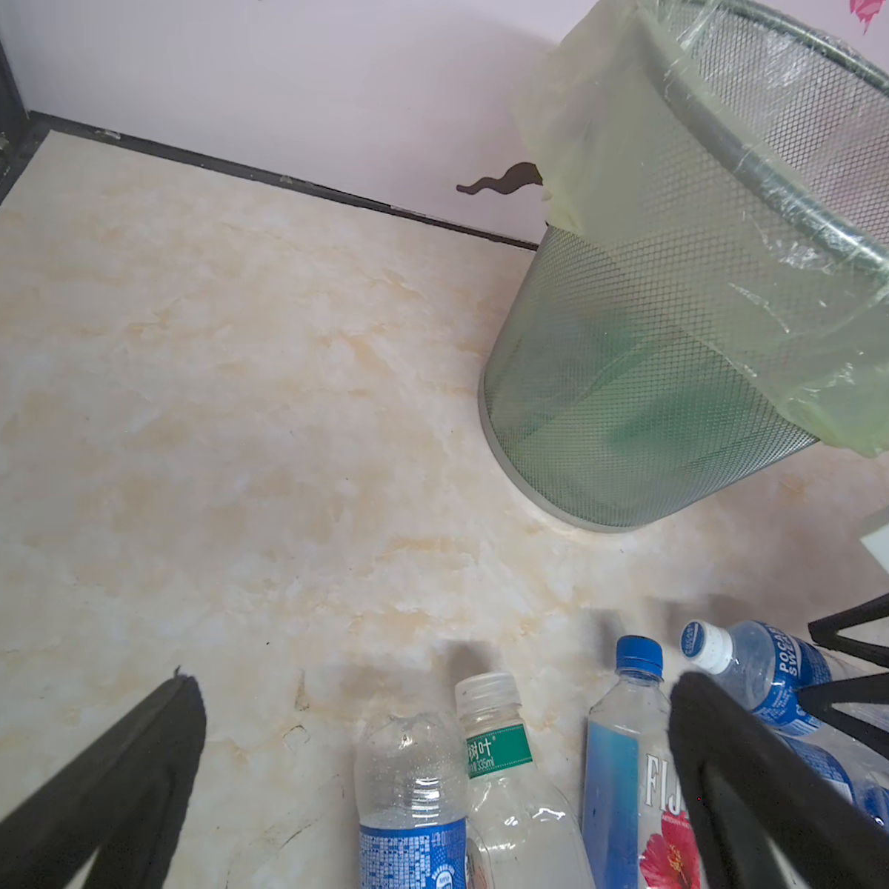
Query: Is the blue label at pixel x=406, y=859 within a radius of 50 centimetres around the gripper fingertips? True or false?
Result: True.
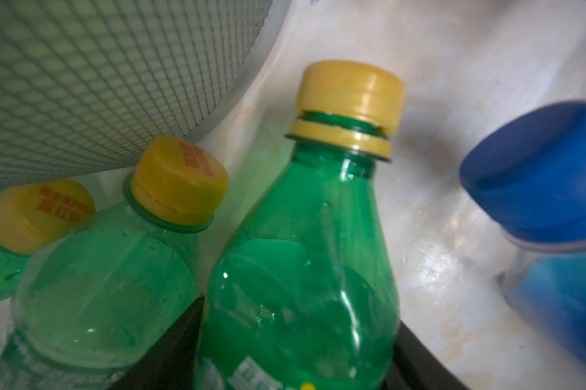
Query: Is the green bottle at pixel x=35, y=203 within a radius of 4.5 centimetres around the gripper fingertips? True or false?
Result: False.
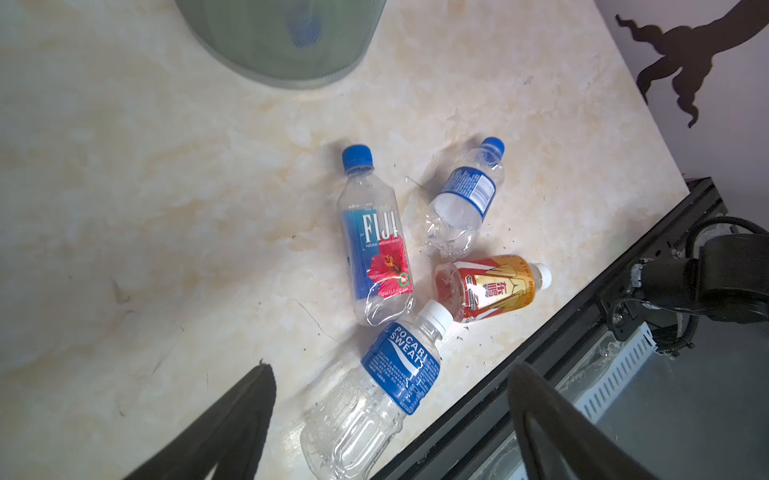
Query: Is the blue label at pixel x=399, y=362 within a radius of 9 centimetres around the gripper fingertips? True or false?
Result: False.
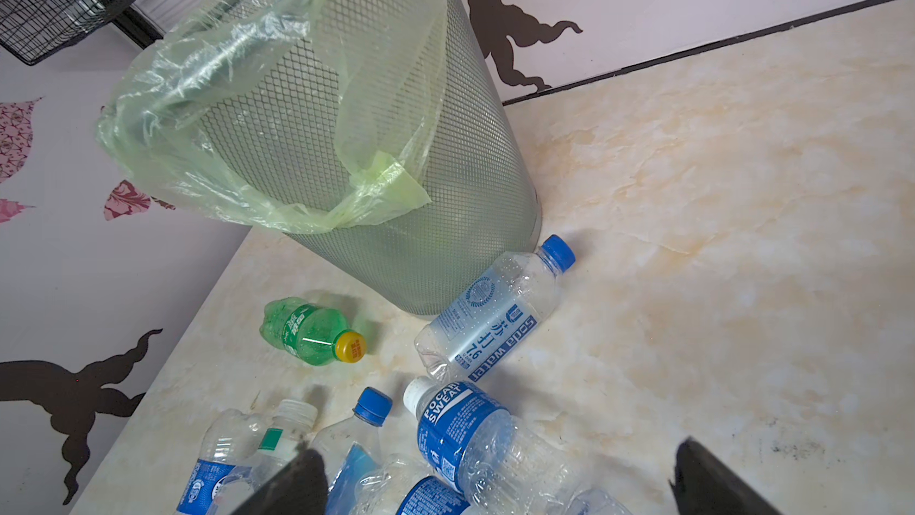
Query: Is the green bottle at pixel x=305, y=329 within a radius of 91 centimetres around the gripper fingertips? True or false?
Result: True.
